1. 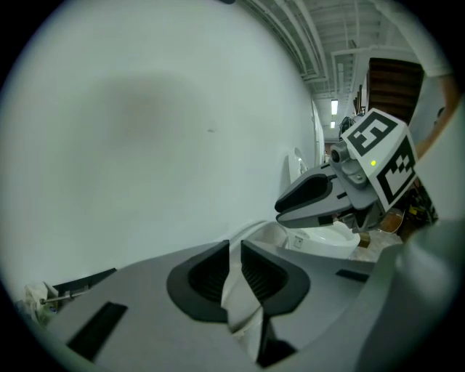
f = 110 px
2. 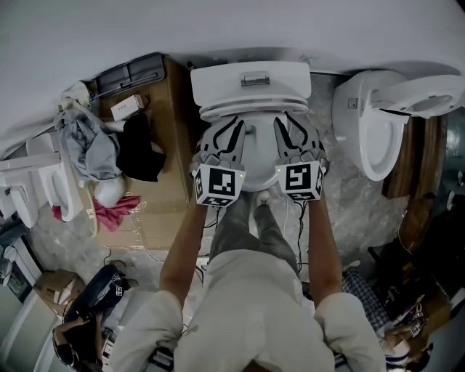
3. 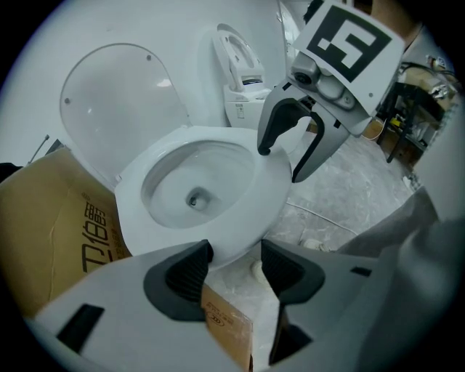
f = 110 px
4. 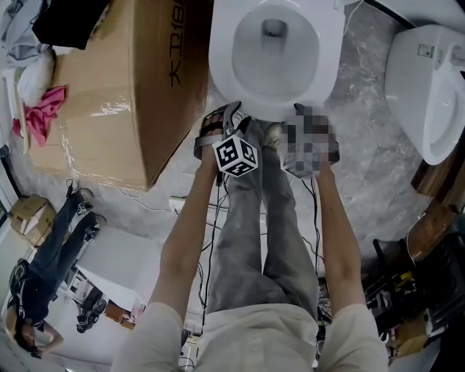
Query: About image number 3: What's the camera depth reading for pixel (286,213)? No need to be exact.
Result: 56cm.
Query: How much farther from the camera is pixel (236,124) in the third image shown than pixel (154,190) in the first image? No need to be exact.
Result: 54cm.
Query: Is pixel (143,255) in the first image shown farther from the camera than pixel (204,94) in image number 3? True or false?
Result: False.
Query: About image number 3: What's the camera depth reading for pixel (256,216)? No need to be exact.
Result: 11cm.
